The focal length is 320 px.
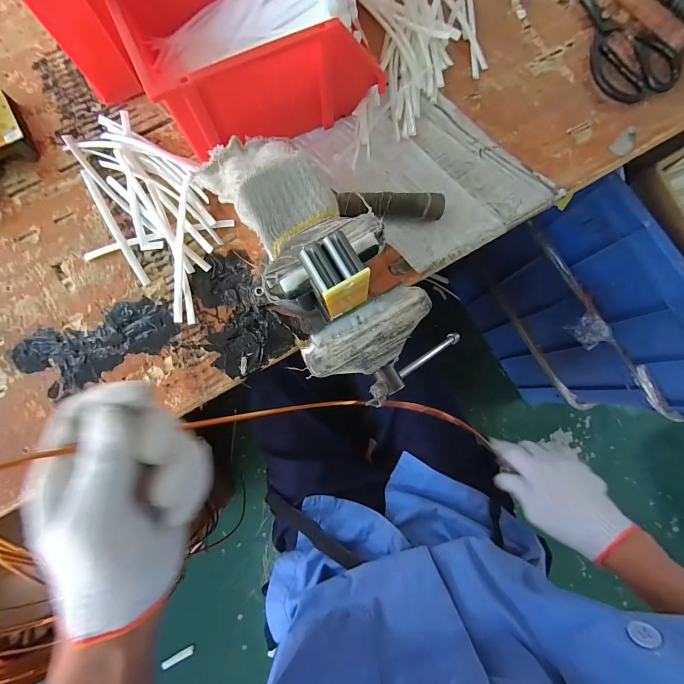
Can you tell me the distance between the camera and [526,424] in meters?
1.153

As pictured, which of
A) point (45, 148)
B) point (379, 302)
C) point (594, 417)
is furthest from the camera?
point (594, 417)

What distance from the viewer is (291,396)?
47.9cm

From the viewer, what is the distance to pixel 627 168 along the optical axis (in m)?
0.563

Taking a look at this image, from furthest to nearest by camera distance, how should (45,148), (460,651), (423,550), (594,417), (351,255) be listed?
1. (594,417)
2. (45,148)
3. (423,550)
4. (460,651)
5. (351,255)

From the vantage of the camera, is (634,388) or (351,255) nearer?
(351,255)

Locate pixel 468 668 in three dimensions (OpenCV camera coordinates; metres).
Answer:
(0.096, 0.248, 0.244)

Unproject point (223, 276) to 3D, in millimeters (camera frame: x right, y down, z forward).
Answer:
(-140, -76, 377)

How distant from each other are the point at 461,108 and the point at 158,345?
0.487 m

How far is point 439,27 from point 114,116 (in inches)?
17.37

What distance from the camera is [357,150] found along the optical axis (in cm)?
40.0

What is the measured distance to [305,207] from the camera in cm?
26.9

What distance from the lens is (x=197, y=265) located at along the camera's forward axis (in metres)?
0.375

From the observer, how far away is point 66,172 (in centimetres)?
39.7

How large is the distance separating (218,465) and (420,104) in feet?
3.557

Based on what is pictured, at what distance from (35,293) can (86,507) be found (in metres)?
0.320

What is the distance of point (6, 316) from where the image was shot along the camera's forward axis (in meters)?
0.363

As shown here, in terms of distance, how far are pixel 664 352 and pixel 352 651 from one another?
0.706m

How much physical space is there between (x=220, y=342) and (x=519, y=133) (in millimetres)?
466

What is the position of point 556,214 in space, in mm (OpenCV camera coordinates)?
(435, -259, 651)

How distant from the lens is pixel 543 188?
0.406 metres

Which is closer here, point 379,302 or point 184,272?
point 379,302

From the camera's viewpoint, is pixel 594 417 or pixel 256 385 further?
pixel 594 417
